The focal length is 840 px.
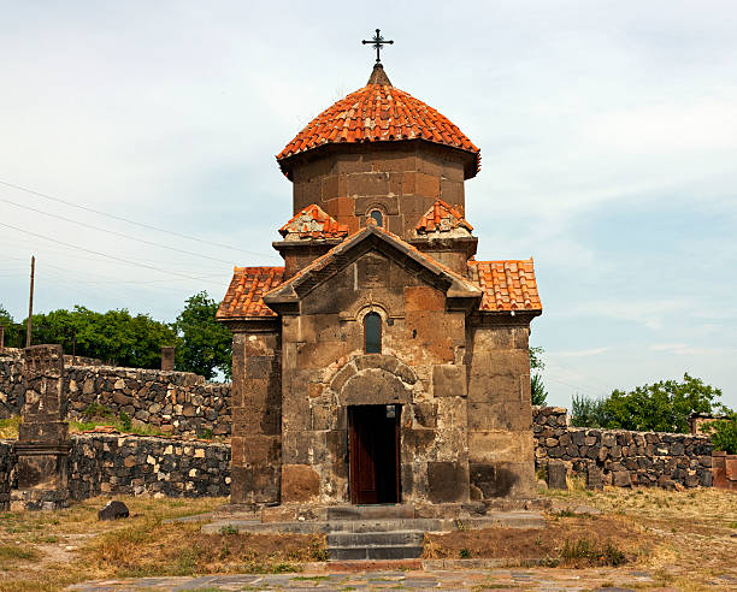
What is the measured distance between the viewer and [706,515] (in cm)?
1466

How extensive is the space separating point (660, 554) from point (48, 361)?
10787mm

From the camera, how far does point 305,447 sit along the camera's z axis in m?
11.3

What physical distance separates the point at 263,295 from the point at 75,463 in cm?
645

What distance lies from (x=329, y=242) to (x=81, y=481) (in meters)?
7.47

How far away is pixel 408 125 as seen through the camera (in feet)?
44.2

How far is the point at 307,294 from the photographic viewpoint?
11.8m

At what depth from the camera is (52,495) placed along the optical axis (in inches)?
567

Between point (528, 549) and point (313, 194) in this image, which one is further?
point (313, 194)

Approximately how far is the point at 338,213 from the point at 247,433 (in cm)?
374

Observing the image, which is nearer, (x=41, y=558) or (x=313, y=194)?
(x=41, y=558)

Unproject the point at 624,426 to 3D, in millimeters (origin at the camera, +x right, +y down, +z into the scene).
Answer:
(8128, 4150, 26766)

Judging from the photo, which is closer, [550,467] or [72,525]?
[72,525]

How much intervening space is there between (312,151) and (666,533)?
7810mm

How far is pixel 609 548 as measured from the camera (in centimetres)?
926

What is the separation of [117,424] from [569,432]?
1110cm

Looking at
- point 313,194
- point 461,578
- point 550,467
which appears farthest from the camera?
point 550,467

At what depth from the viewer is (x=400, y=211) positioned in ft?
44.1

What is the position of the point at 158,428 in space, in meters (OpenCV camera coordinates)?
(-5.33, 3.38, 21.38)

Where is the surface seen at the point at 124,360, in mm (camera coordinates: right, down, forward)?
(-10426, 2755, 36031)

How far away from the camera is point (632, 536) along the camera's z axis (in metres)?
10.3

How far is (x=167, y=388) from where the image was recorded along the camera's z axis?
21.8 metres

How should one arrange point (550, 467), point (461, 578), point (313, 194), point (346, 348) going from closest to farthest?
point (461, 578) → point (346, 348) → point (313, 194) → point (550, 467)
